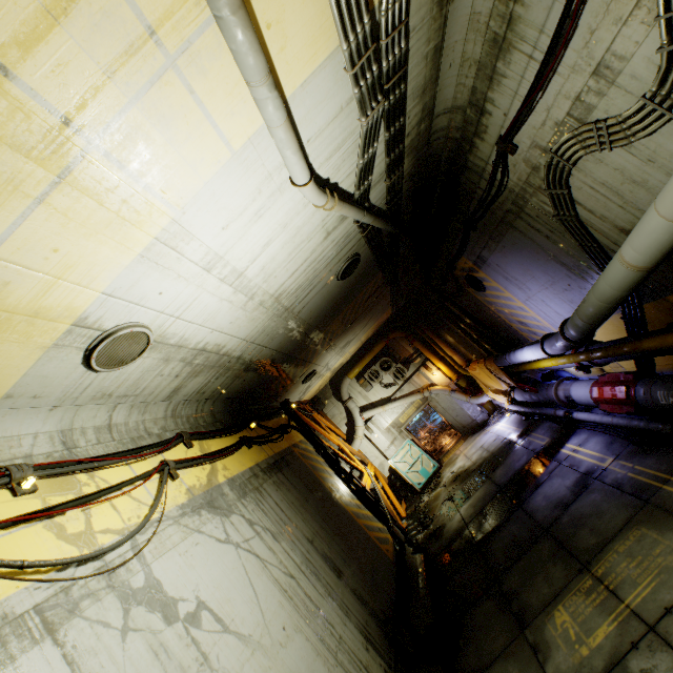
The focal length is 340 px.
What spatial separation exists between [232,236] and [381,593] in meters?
8.29

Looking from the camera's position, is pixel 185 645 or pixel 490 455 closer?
pixel 185 645

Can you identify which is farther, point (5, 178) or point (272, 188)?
point (272, 188)

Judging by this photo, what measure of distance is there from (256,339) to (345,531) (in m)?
5.64

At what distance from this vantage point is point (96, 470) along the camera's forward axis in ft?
14.8

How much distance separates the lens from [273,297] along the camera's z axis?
667 centimetres

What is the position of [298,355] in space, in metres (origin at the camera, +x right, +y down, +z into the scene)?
(-1.24, 0.63, 10.85)

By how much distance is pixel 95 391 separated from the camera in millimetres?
4699

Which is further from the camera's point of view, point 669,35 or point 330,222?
point 330,222

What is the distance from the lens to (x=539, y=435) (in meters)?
10.7

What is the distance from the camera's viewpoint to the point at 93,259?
129 inches

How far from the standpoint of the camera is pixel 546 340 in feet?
27.4

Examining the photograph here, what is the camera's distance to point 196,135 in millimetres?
3152

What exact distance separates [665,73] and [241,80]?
14.7 feet

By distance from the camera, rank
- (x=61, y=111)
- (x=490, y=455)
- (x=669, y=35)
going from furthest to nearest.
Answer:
(x=490, y=455) → (x=669, y=35) → (x=61, y=111)

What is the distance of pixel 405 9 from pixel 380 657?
9.59 m

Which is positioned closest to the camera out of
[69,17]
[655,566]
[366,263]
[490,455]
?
[69,17]

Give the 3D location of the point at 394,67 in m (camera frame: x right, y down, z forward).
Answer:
(0.75, -3.46, 4.34)

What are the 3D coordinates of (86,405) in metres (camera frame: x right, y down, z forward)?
(-3.53, 0.97, 4.76)

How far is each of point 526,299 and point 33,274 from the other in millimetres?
10695

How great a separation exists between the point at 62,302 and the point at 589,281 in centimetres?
905

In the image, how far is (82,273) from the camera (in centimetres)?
330

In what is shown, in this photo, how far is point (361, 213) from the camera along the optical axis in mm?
6258
